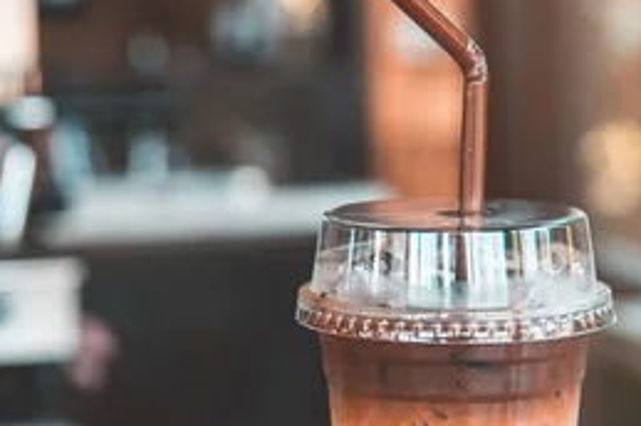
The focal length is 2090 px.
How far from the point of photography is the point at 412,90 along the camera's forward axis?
6.95m

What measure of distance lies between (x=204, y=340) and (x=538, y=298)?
325cm

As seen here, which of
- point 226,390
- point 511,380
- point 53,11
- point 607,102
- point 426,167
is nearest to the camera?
point 511,380

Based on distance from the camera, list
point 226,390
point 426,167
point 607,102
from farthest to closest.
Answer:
point 426,167 → point 607,102 → point 226,390

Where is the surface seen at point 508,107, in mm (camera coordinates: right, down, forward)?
(469, -263, 5256)

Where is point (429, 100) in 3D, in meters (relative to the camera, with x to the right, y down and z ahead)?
(0.36, -0.37, 6.97)

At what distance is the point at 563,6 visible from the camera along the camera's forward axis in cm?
522

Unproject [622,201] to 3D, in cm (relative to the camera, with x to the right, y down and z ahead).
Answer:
(69, -2, 481)

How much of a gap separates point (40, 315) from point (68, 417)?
0.96 feet

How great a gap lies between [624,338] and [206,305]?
2.69ft

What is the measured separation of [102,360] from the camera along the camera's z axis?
7.95 feet

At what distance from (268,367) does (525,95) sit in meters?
1.35

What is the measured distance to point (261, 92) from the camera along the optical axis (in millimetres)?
6954

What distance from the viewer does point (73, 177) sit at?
203 inches

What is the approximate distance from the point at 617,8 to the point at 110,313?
5.01 feet

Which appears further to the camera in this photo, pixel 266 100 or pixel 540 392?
pixel 266 100

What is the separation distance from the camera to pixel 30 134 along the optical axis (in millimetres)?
3522

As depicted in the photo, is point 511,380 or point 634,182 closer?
point 511,380

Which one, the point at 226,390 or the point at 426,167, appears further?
the point at 426,167

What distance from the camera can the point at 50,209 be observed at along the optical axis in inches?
146

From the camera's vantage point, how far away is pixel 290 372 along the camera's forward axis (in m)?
4.15

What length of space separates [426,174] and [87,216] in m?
2.48

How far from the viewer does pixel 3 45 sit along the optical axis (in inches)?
84.4
